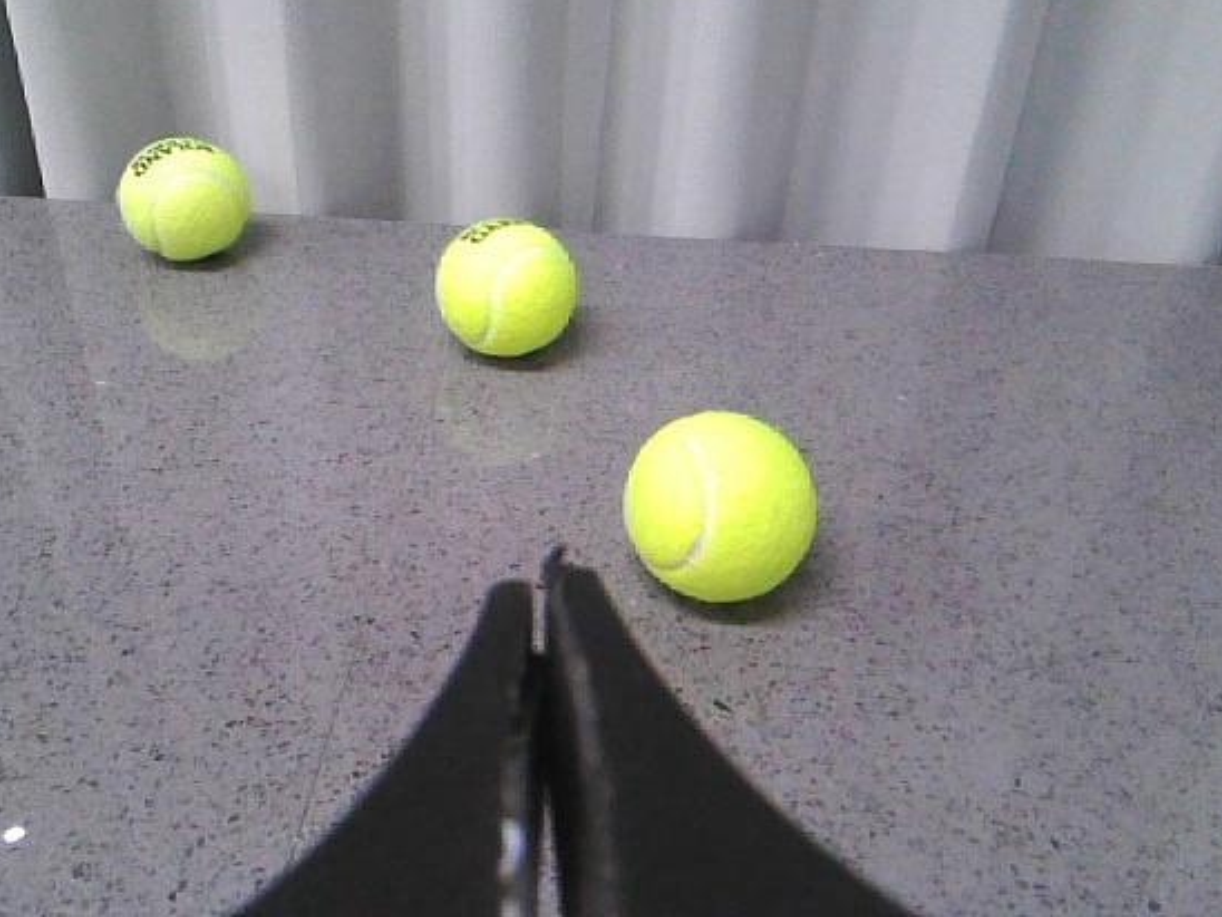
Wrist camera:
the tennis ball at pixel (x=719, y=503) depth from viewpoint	36.6cm.
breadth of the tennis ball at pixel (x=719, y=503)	6.6cm.
